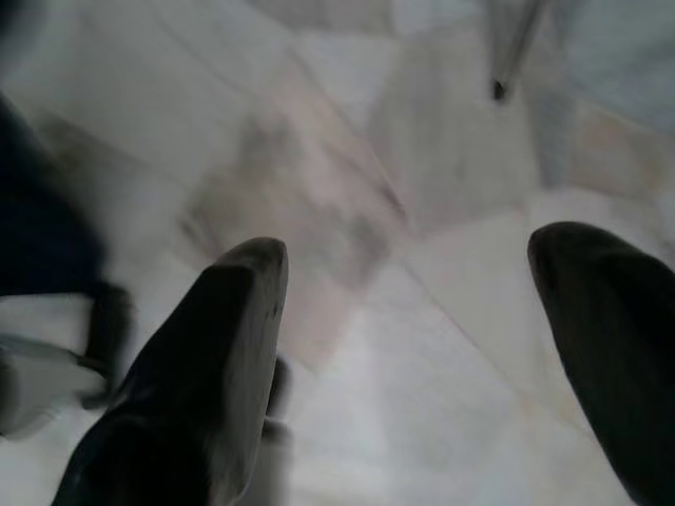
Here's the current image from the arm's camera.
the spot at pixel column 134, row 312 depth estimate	0.661 metres
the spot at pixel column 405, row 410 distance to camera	0.672 metres
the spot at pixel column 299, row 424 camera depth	0.663 metres
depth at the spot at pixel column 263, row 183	0.665 metres
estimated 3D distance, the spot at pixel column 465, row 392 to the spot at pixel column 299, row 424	0.268 metres
